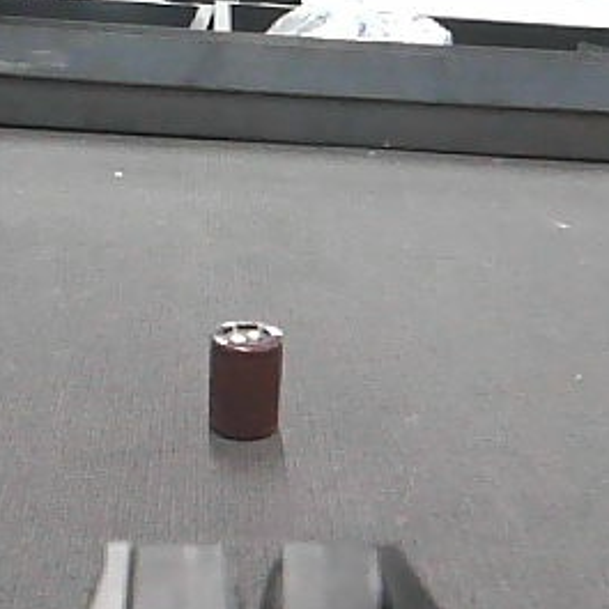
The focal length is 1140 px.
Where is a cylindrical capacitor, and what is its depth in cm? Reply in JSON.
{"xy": [244, 378], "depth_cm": 45.3}
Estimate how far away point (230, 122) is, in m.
0.906
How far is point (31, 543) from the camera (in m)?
0.392
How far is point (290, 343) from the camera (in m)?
0.559
